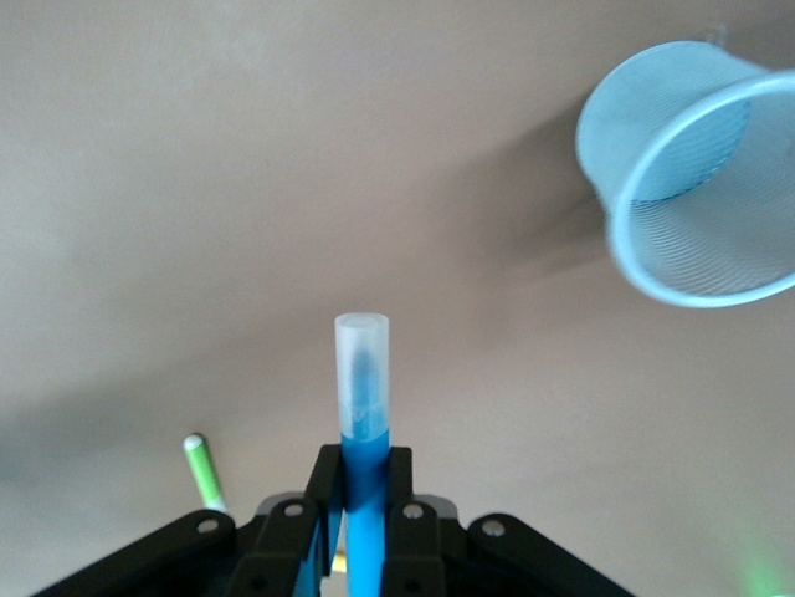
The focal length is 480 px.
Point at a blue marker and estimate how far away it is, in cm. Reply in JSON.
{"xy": [363, 332], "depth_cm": 13.6}
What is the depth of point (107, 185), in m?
0.309
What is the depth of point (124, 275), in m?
0.351
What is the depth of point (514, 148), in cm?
26.5
